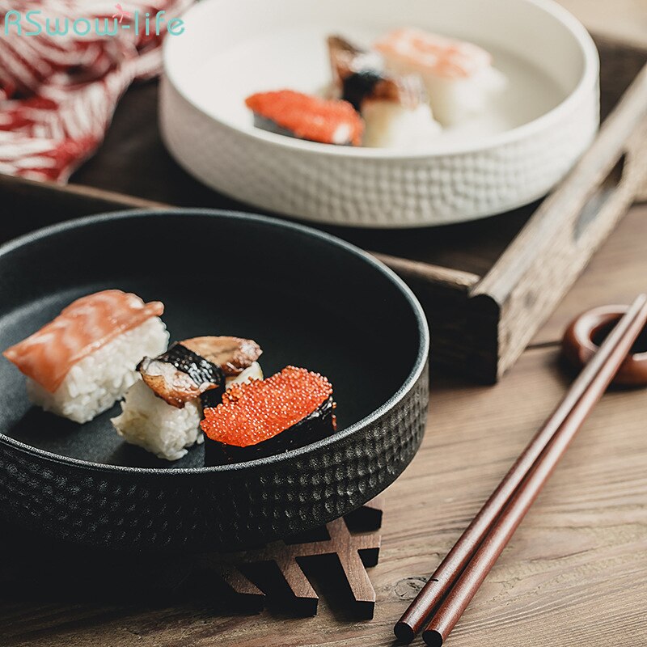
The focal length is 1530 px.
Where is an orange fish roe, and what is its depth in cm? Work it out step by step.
Pixel: (266, 407)
Opposite edges: (205, 433), (327, 381)
Apparent size = √((327 − 205)² + (433 − 381)²) = 133 px
Physical size ≈ 5.0 cm
Depth = focal length × physical size ÷ apparent size = 1530 × 5.0 ÷ 133 = 57.5 cm
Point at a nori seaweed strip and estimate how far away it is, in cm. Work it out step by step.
Pixel: (278, 441)
Opposite edges: (205, 461), (335, 420)
Apparent size = √((335 − 205)² + (461 − 420)²) = 136 px
Physical size ≈ 5.0 cm
Depth = focal length × physical size ÷ apparent size = 1530 × 5.0 ÷ 136 = 56.2 cm
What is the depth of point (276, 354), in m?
0.661
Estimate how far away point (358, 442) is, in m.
0.548
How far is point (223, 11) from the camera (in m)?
0.847
